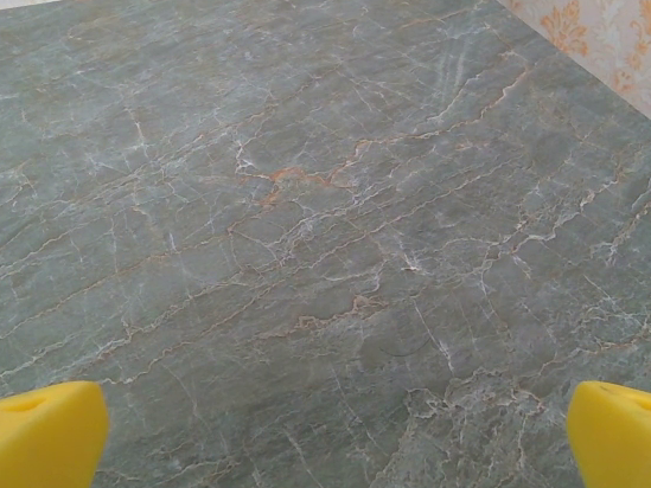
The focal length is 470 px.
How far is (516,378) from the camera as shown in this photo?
16.4cm

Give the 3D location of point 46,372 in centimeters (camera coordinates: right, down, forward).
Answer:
(-10.2, 4.7, 17.2)

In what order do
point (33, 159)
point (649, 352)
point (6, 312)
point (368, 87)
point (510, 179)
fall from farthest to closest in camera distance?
1. point (368, 87)
2. point (33, 159)
3. point (510, 179)
4. point (6, 312)
5. point (649, 352)

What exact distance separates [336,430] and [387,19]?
0.290 m

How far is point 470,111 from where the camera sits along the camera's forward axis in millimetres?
261

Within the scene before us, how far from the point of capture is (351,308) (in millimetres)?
184

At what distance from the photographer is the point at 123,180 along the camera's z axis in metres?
0.234

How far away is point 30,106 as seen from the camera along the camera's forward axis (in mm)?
278

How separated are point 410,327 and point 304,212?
0.074 m

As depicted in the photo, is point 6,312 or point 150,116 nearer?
point 6,312

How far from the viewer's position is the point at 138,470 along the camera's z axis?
15.0 centimetres

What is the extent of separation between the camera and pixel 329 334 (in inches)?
7.00

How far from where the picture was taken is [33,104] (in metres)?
0.279

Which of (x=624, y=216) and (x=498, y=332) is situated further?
(x=624, y=216)

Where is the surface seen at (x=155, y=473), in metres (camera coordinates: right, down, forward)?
(-0.054, 0.073, 0.150)

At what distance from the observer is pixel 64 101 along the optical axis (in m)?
0.280

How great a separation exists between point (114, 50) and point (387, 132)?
0.203 meters

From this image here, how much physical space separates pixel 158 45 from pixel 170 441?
0.267m

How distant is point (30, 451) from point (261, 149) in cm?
19.0

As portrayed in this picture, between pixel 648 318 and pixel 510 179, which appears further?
pixel 510 179

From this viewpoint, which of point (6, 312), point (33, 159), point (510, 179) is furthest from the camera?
point (33, 159)

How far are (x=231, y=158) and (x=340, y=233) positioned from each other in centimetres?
7.7

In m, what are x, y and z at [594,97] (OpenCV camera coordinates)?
(0.159, -0.087, 0.266)
